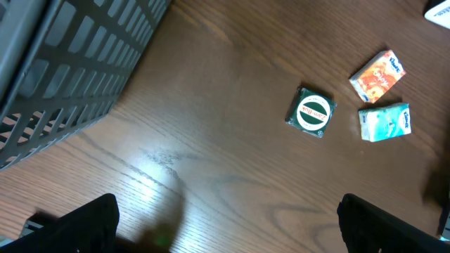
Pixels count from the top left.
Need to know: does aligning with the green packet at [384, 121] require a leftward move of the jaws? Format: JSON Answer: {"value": false}
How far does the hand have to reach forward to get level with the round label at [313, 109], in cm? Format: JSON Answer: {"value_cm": 26.7}
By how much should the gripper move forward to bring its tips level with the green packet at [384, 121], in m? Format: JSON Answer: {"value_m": 0.263}
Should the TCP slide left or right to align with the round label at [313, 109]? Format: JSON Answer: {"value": "right"}
